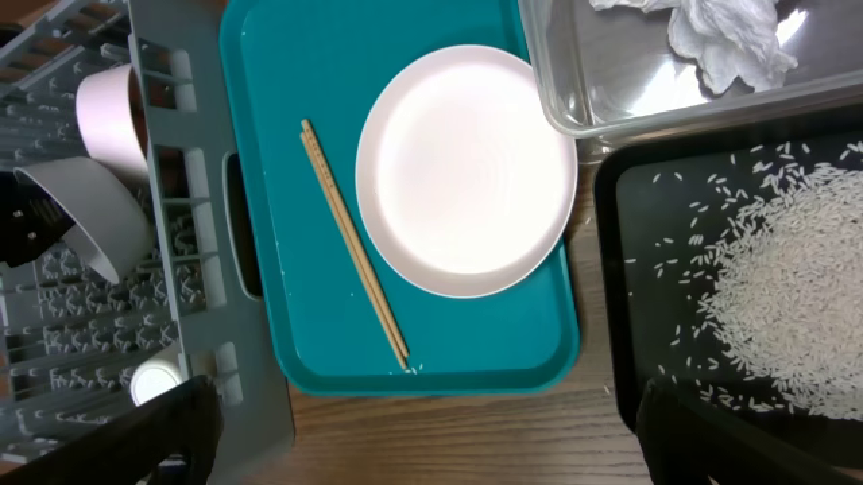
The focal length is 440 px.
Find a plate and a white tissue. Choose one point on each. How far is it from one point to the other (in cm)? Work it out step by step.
Plate: at (468, 173), depth ~ 34.8 cm
White tissue: at (720, 28), depth ~ 22.7 cm
Difference across the image ~ 13.5 cm
Depth difference = 34.8 - 22.7 = 12.1 cm
Straight-line distance = sqrt(difference across the image**2 + depth difference**2) = sqrt(13.5**2 + 12.1**2) = 18.1 cm
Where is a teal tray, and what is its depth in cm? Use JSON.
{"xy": [316, 53], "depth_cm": 41.0}
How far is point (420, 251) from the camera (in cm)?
37.2
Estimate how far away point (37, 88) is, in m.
0.559
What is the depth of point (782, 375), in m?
0.261
